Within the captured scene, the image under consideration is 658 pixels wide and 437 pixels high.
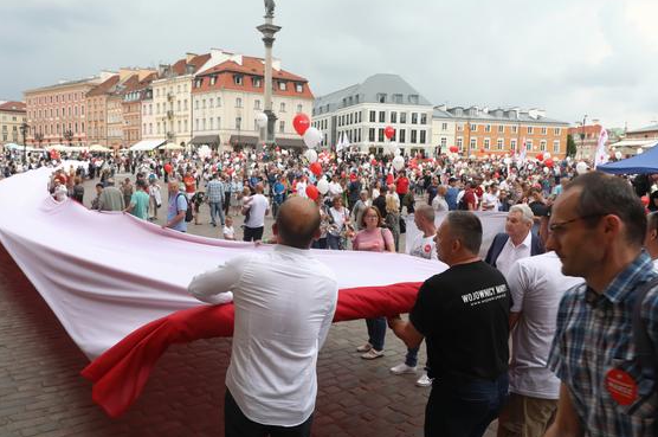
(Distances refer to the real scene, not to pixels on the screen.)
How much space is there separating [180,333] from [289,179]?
24.3 metres

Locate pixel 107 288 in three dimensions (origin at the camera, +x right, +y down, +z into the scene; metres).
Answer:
(-1.68, 0.53, 3.94)

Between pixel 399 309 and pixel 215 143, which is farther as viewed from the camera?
pixel 215 143

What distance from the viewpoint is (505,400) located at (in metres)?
3.09

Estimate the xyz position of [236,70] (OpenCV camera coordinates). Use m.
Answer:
(-13.20, -20.97, 74.97)

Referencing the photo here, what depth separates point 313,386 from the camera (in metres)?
2.65

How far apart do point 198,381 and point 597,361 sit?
14.6 feet

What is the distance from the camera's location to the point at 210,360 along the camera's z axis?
232 inches

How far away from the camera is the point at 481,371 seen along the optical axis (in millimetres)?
2751

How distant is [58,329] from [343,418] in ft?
14.4

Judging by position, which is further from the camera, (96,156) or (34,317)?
(96,156)

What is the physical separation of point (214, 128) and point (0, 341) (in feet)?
236

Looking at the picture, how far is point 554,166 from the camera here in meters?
40.0

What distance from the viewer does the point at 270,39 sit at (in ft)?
132

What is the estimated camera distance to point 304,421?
2608mm

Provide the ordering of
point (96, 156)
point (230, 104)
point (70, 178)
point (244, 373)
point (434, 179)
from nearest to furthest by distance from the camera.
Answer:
point (244, 373) < point (70, 178) < point (434, 179) < point (96, 156) < point (230, 104)

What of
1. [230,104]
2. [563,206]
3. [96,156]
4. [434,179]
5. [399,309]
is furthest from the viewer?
[230,104]

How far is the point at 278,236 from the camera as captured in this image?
2.54 metres

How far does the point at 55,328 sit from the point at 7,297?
2.05 m

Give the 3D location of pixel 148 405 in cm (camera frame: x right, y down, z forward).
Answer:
(-164, 170, 471)

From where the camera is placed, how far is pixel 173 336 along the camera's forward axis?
312 centimetres

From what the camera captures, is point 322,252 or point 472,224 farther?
point 322,252

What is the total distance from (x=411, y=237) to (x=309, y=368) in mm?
4764
